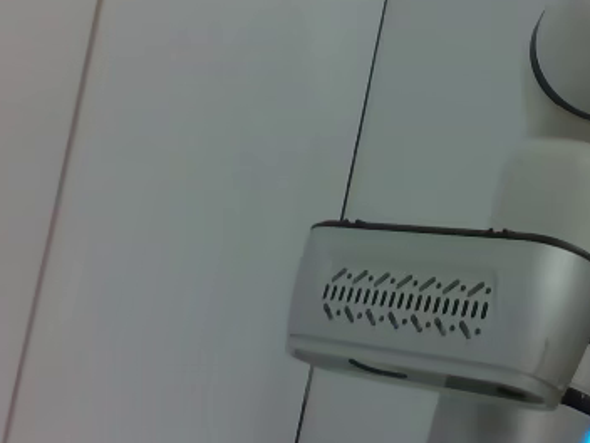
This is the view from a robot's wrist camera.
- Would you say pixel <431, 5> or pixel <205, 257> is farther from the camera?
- pixel <431, 5>
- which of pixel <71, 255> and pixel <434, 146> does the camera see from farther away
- pixel <434, 146>
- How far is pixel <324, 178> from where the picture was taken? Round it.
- 37 inches
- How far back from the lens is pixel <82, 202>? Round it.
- 25 inches
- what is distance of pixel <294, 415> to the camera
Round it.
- 39 inches
